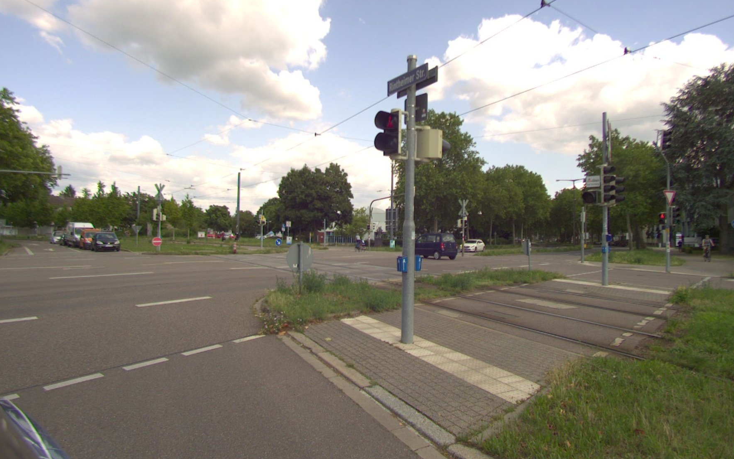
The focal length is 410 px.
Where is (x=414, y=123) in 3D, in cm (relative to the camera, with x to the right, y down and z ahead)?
(61, -133, 532)

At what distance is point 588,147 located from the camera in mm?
43078

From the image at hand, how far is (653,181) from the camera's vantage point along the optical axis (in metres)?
46.9

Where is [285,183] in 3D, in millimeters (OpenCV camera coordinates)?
(-12757, -7085, 64319)

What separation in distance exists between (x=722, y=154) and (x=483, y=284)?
38924 millimetres

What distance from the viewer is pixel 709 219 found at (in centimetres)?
3951

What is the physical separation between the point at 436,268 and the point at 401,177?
38.0m

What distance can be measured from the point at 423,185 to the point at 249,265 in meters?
33.9

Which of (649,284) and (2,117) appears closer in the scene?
(649,284)

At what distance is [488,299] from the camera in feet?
31.6

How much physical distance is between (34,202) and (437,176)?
59.8 metres

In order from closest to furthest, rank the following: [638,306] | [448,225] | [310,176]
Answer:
[638,306] → [310,176] → [448,225]

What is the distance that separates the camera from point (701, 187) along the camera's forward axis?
1576 inches

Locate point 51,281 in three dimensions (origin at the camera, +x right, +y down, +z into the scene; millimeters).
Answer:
(-9144, 1459, 11885)

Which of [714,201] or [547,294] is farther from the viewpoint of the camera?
[714,201]

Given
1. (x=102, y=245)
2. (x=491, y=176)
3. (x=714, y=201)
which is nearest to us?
(x=102, y=245)

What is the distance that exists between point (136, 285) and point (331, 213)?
5196 cm

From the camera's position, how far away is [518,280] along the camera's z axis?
1323cm

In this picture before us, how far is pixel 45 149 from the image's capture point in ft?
188

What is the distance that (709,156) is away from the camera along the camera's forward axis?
40.9m

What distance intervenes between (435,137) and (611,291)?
346 inches

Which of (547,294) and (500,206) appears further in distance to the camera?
(500,206)

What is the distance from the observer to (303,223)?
72.4 meters
